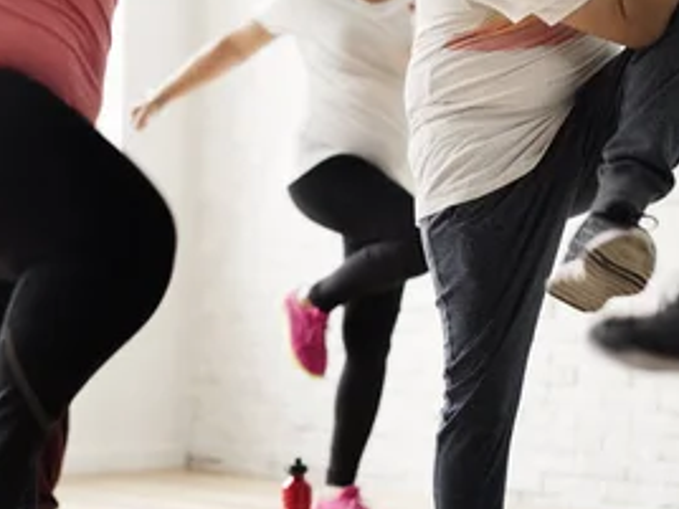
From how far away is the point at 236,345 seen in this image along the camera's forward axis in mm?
7620

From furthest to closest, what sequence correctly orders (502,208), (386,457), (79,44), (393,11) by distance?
(386,457)
(393,11)
(502,208)
(79,44)

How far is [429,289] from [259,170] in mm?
1048

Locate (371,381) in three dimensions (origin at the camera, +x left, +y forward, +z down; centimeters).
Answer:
(-9, 522, 35)

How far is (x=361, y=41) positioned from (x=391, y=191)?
0.50 meters

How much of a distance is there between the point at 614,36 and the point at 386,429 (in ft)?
14.2

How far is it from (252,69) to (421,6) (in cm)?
456

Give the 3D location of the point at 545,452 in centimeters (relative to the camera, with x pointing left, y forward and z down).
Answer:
(-70, 649, 67)

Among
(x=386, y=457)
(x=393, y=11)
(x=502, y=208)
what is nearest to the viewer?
(x=502, y=208)

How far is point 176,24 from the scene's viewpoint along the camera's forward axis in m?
7.80

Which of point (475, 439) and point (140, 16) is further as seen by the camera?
point (140, 16)

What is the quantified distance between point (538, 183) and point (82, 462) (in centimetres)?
470

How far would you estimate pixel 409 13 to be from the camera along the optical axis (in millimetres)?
5479

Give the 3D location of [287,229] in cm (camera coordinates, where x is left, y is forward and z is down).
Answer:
(20, 742, -10)

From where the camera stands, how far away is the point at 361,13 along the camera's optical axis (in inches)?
215

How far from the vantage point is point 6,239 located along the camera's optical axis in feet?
7.23

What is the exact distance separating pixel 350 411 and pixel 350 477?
29 cm

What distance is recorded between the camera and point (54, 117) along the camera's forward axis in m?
2.24

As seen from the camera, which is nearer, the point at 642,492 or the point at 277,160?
the point at 642,492

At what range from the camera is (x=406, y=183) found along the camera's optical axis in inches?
215

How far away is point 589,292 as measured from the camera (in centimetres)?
265

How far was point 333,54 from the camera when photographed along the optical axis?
17.9ft

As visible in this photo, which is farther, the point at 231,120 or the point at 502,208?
the point at 231,120
